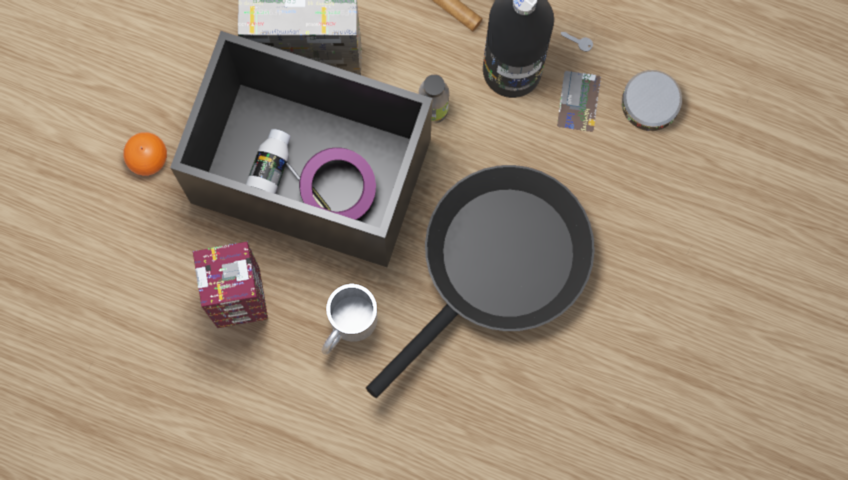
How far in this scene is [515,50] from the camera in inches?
93.91

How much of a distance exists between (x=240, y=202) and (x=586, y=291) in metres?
0.51

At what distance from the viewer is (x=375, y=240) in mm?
2386

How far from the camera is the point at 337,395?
99.40 inches

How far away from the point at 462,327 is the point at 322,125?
1.179 feet

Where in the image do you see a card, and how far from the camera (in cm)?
(579, 101), 260.9 cm

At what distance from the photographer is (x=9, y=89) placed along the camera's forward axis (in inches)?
102.75

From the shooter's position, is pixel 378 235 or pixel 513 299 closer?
pixel 378 235

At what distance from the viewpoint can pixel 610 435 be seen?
2.52m

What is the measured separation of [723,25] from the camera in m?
2.63

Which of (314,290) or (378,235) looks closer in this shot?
(378,235)

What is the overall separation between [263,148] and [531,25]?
1.455 feet

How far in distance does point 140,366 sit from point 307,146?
1.302 ft

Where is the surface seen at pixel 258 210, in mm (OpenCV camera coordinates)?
(-228, -41, 2454)

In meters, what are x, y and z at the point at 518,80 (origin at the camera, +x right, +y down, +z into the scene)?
(0.134, -0.226, 2.522)

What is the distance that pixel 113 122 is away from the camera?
8.533 feet

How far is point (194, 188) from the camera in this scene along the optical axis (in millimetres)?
2451
